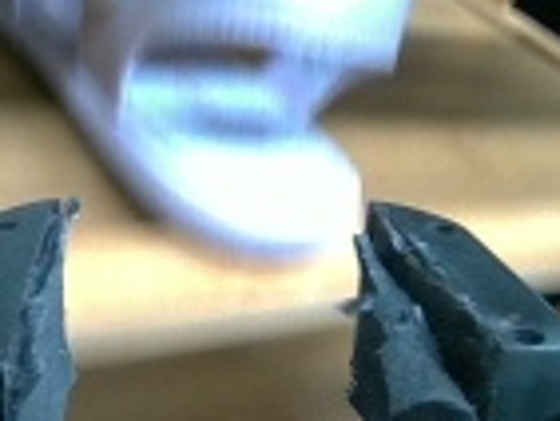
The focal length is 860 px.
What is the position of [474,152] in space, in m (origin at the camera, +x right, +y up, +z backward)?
(0.062, 0.019, -0.295)

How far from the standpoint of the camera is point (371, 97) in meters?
0.308

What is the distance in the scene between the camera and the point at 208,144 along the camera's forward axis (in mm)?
186

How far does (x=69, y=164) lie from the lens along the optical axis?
0.189 metres

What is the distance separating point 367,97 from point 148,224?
14.4 cm

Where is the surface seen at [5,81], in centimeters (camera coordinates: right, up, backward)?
(-6.9, 3.3, -21.1)

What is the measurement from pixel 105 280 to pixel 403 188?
117 millimetres

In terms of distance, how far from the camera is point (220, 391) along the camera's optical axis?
16.56 inches

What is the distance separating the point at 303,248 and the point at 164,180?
0.033 m

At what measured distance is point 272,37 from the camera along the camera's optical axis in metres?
0.165

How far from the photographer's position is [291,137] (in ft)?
0.674

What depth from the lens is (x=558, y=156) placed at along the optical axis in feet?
1.056

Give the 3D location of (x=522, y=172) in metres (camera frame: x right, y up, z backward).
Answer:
(0.077, 0.012, -0.296)

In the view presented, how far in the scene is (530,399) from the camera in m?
0.079

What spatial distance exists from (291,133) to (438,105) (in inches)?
5.13

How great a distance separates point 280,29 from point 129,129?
40 millimetres

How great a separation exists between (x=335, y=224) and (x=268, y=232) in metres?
0.020

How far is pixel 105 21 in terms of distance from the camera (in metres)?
0.174
